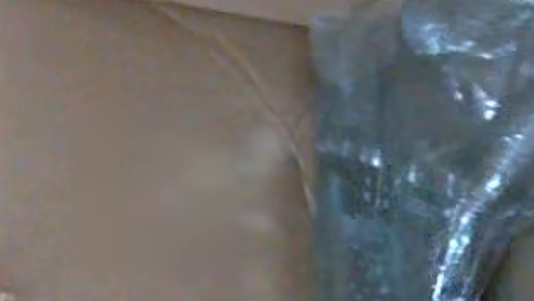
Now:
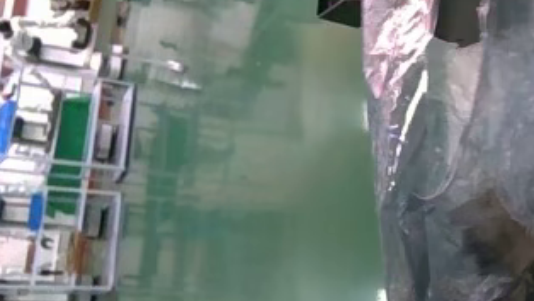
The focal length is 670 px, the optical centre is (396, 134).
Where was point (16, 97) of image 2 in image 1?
out of view
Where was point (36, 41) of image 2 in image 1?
out of view
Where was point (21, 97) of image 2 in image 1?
out of view
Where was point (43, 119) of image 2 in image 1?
out of view
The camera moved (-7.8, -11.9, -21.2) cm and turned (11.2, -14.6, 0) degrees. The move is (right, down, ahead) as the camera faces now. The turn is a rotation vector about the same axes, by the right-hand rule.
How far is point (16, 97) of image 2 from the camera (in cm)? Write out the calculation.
Match in image 1: out of view, so can't triangulate
Depth by eye ~ 564.0 cm
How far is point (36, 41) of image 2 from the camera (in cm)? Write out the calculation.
Match in image 1: out of view, so can't triangulate
Depth by eye ~ 590.7 cm
